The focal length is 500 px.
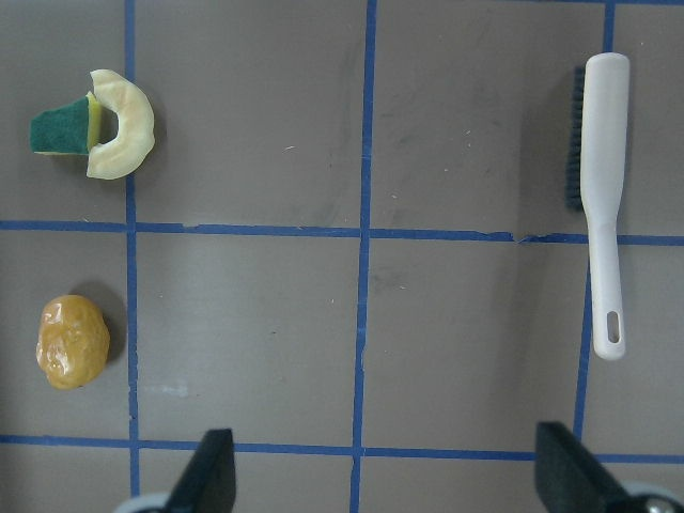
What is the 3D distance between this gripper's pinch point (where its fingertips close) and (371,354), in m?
0.372

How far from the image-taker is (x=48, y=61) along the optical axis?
50.7 cm

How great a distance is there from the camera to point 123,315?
1.742 ft

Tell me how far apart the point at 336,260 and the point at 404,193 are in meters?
0.098

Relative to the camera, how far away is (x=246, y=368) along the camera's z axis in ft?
1.750

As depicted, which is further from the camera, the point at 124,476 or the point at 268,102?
the point at 124,476

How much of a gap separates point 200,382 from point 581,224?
0.434 metres

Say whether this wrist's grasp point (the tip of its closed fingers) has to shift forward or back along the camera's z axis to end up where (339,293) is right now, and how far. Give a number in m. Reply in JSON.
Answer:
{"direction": "forward", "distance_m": 0.362}

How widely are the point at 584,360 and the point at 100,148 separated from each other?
1.772 ft

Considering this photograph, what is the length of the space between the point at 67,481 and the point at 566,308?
1.894ft

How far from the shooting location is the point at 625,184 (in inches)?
19.82

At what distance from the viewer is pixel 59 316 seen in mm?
488

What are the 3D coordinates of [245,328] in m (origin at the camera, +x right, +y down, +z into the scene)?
(-0.104, 0.075, 0.529)

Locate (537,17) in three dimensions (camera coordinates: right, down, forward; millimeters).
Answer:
(191, -237, 488)

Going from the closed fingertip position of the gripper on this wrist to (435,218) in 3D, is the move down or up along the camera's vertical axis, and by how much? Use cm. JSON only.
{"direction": "up", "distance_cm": 9.9}

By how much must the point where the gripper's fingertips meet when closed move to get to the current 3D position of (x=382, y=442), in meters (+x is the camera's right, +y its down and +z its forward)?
(0.030, 0.143, 0.379)

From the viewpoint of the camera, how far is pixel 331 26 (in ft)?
1.620

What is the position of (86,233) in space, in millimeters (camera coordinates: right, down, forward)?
(-272, -26, 523)

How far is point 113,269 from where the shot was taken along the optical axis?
1.727ft

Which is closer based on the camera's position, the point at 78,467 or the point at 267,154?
the point at 267,154

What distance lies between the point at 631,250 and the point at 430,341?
22.7 centimetres

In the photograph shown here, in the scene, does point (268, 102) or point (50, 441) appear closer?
point (268, 102)

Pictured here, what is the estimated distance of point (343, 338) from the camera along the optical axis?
52.8 cm

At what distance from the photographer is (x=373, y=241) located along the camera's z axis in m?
0.516

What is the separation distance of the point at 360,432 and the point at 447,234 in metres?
0.232
